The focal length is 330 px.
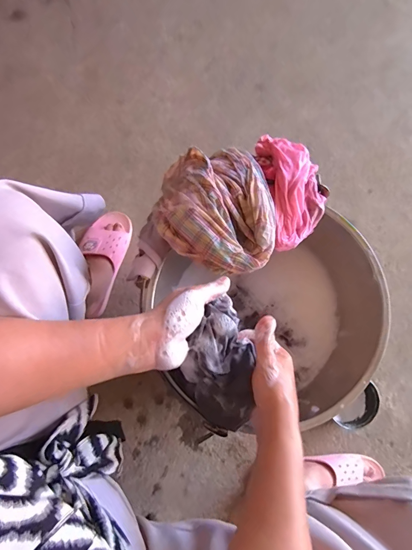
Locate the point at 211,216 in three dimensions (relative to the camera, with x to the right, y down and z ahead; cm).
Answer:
(0.7, -7.1, 40.0)

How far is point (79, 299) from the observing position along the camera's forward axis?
40.0cm

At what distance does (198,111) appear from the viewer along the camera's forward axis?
84.8 cm

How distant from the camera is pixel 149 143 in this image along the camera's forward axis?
83.3 cm

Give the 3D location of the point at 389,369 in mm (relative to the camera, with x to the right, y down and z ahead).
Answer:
(394, 203, 708)

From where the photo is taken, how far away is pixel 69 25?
0.916 m

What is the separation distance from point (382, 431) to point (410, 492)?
0.325 metres

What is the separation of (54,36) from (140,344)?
3.233 ft

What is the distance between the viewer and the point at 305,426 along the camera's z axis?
41.0 cm

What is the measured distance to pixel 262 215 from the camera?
40.7cm

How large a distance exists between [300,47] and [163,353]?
0.971m

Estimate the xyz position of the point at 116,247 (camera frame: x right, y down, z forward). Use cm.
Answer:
(-19.1, -6.0, 70.5)

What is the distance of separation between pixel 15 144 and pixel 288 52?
76.4cm

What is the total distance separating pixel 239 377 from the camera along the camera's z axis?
1.283 ft

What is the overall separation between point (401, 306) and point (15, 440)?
0.751m

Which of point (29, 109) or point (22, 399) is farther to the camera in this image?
point (29, 109)

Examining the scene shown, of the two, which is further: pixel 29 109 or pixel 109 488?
pixel 29 109

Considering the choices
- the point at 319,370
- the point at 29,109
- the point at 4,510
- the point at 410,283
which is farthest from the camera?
the point at 29,109

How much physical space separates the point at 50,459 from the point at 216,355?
186 mm

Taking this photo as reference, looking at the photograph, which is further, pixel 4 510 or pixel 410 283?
pixel 410 283

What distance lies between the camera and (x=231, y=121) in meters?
0.842

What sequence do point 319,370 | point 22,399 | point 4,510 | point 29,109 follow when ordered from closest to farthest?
point 4,510 < point 22,399 < point 319,370 < point 29,109

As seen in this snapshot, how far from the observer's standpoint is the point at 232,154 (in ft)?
1.509
